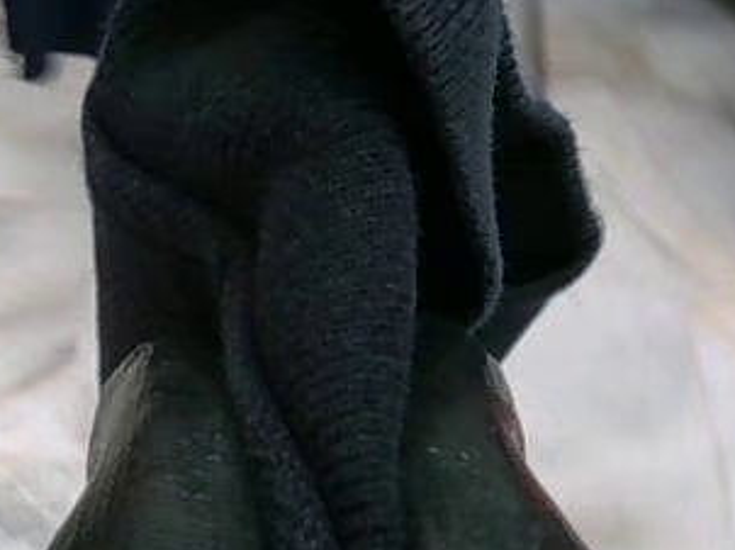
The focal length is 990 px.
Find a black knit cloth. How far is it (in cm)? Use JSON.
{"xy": [327, 161], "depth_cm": 7.3}
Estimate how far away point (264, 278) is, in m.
0.072
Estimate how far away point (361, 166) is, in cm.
7.2
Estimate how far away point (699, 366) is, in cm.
103.8
